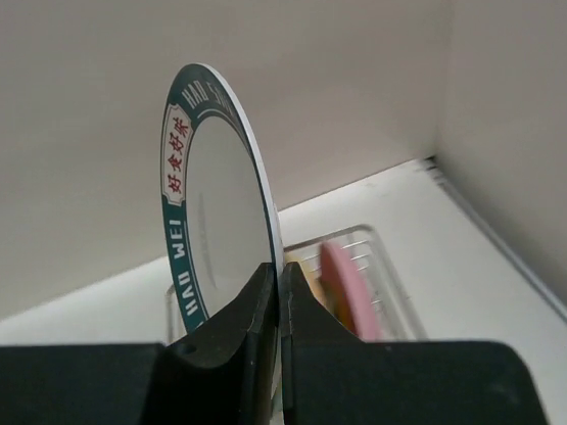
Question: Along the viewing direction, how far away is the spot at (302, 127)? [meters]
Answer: Its depth is about 0.659 m.

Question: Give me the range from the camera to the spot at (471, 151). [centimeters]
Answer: Maybe 69.1 cm.

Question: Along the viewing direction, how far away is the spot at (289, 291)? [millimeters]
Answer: Estimated at 110 mm.

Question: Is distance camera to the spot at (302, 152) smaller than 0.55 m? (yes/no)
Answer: No.

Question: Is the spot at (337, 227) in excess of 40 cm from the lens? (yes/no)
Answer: Yes.

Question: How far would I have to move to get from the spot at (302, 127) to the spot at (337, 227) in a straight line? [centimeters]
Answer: 18.9 cm or so.

